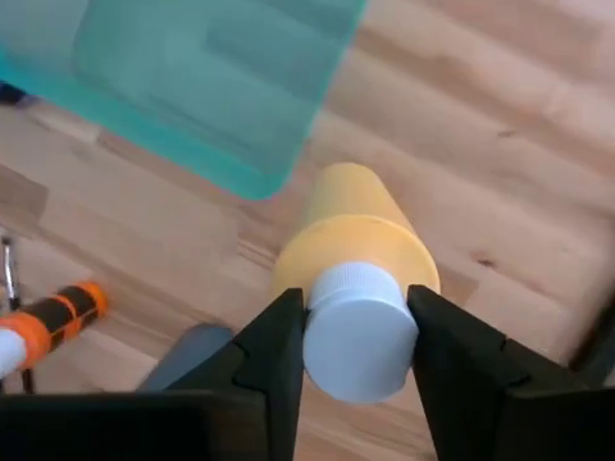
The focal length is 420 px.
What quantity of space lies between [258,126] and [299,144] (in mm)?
31

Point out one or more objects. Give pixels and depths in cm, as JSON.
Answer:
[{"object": "yellow bottle", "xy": [350, 250], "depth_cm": 10.9}]

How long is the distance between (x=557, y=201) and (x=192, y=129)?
0.258 metres

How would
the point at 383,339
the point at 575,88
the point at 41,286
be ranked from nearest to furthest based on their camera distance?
the point at 383,339 → the point at 575,88 → the point at 41,286

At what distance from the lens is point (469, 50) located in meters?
0.267

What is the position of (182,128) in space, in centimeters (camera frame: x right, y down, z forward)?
(-8.6, -7.0, 28.8)

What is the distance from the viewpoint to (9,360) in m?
0.233

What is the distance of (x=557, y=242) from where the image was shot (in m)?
0.286

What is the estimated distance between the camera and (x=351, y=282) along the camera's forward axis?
92 mm

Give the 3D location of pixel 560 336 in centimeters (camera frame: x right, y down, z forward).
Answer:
(18.7, 7.8, 29.8)

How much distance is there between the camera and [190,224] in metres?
0.300

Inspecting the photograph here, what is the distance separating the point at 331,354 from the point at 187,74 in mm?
250

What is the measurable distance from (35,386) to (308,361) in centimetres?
33.7

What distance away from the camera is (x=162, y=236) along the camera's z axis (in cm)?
30.3

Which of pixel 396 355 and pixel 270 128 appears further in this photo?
pixel 270 128

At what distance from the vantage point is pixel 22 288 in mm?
316

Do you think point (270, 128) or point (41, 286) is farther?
point (41, 286)

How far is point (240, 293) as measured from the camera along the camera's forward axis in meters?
0.307
